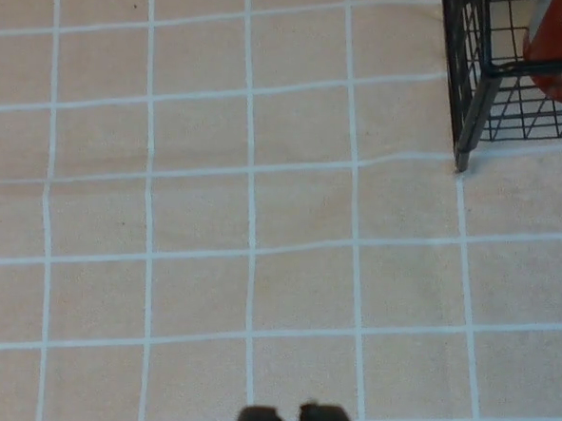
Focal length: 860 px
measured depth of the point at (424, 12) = 16 inches
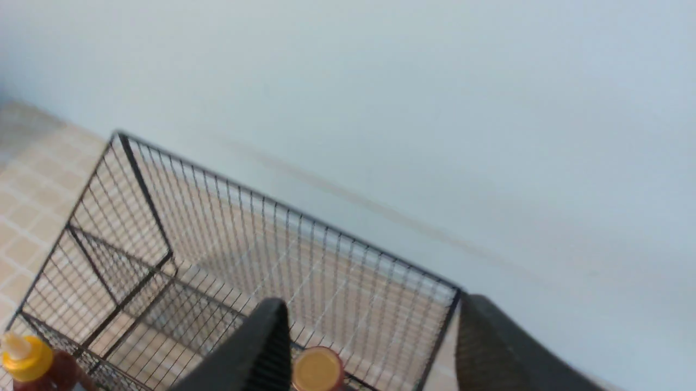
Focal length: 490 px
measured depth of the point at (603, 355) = 22 inches
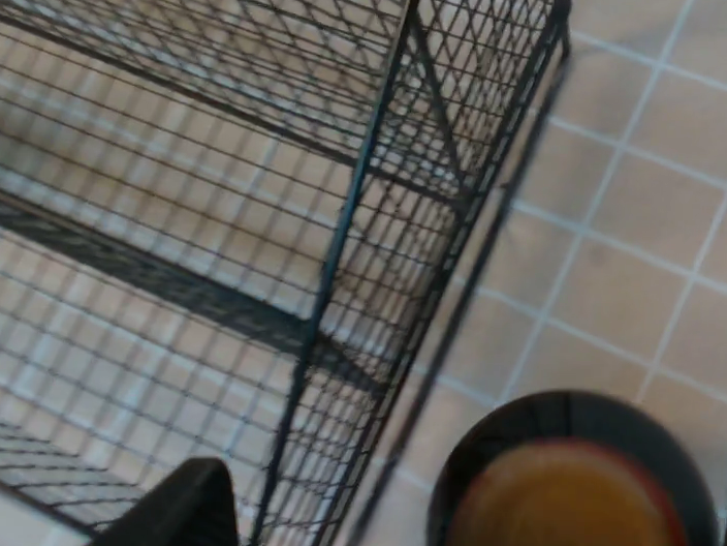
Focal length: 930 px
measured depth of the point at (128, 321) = 17 inches
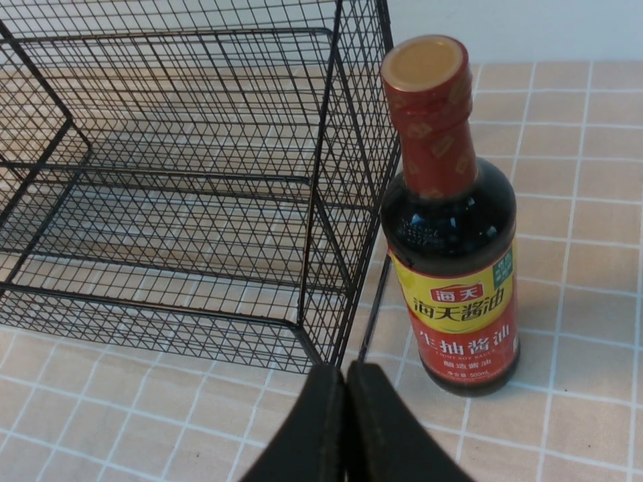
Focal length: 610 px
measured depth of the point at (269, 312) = 19 inches
